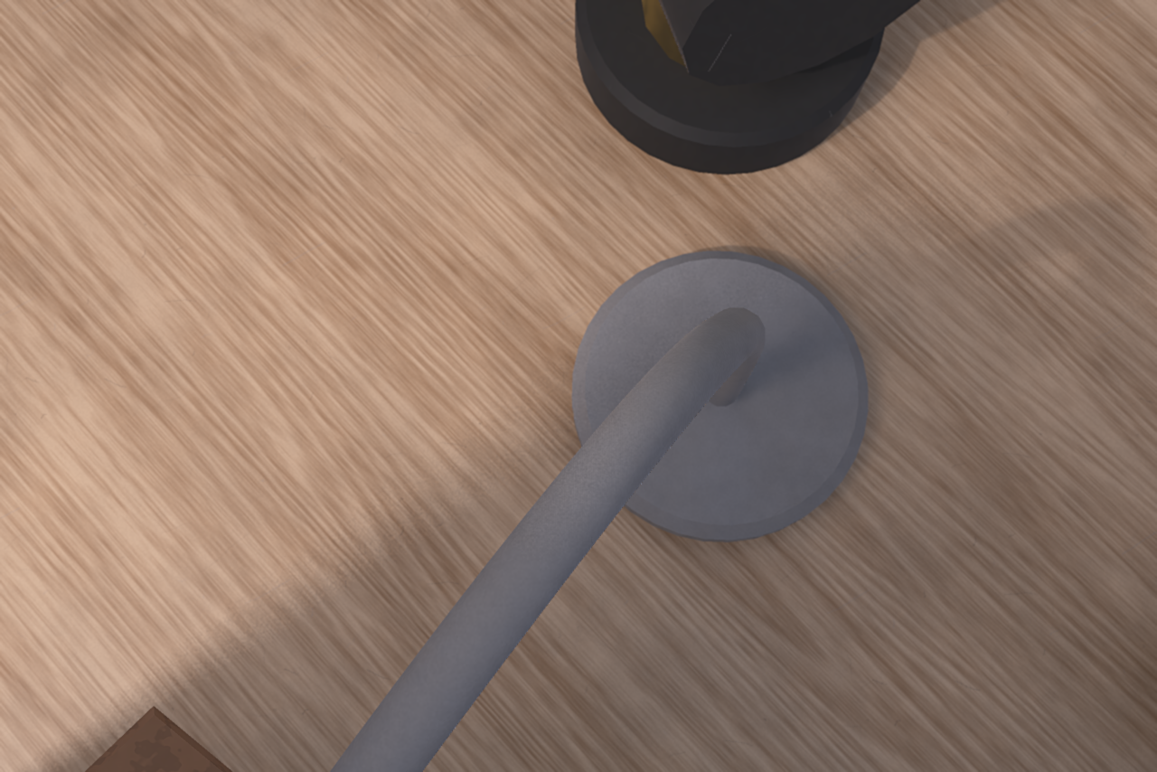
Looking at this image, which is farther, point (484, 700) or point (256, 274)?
point (256, 274)

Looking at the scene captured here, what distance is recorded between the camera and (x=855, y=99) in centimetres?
49.4

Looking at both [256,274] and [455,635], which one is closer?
[455,635]

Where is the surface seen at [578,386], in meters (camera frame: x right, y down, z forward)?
(0.000, 0.000, 0.464)

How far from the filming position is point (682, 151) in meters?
0.48

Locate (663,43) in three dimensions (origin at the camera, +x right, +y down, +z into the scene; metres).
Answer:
(0.033, -0.133, 0.472)

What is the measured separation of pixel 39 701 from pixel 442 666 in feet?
0.98

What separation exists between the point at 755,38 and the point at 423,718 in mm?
268

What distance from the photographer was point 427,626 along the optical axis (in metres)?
0.46

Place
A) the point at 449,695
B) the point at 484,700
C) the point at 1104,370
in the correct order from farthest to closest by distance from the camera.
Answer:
the point at 1104,370 → the point at 484,700 → the point at 449,695

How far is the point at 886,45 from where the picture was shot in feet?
1.69

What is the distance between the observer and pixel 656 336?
466mm

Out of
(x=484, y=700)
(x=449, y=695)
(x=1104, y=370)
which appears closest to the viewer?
(x=449, y=695)

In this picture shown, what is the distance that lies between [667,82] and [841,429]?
0.490 ft

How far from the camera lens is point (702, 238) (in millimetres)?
495

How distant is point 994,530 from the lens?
46.8 cm

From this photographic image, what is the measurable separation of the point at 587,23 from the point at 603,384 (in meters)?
0.14

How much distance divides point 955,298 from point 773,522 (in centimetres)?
12.3

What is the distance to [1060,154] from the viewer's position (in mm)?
504

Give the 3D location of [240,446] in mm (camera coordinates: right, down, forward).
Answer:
(-131, 23, 474)

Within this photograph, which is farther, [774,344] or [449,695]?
[774,344]

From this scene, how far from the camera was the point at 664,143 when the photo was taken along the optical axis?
48.1 centimetres
